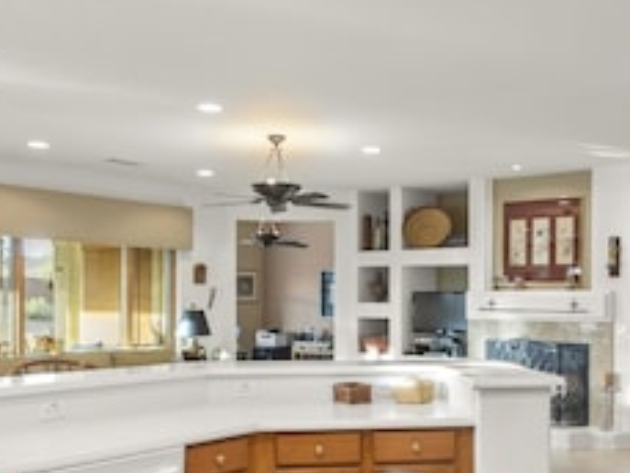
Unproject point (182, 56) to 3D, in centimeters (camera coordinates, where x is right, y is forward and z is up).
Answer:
(-66, 433, 92)

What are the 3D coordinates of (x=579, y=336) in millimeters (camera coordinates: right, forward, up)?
(2617, 7545, -1001)

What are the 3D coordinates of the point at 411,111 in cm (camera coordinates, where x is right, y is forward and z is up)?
(69, 552, 84)

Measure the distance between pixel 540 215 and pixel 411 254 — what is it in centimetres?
168

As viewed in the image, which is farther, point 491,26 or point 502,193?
point 502,193

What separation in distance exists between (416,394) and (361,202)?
19.7 feet

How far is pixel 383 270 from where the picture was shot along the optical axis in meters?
9.72

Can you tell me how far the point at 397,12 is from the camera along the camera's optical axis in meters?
3.57

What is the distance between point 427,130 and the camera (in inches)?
242

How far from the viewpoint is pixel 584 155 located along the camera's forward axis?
7.05m

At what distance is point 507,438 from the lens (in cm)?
364

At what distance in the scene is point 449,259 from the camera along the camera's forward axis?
28.9 ft

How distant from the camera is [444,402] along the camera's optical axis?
4120 millimetres

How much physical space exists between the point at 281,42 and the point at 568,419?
505 cm

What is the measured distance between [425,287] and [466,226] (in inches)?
34.7

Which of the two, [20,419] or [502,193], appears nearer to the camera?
[20,419]

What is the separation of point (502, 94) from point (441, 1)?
173cm

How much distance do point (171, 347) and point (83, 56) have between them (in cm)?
528

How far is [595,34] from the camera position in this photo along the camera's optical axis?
377 centimetres

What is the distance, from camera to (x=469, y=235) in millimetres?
8717
